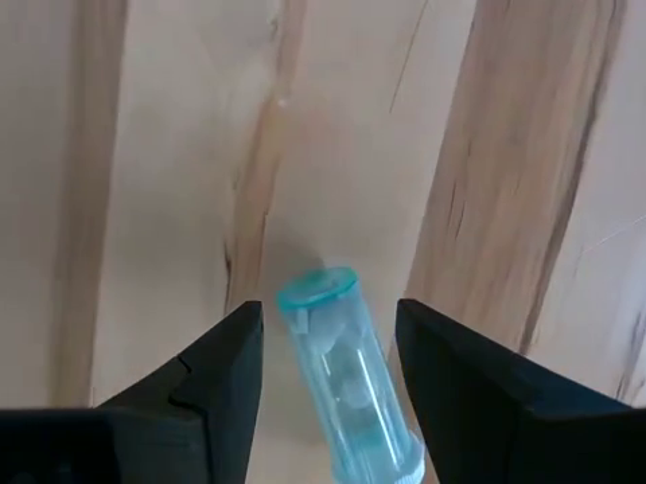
the pale blue-green bottle at (345,377) depth (from camera): 123 mm
distance from camera to the point at (252,317): 93 mm
depth to the point at (513,96): 122 mm
more distant of the point at (541,278) / the point at (47,69): the point at (541,278)
range to the point at (224,342): 79 mm
the point at (299,254) depth: 124 mm
the point at (504,155) depth estimate: 125 mm
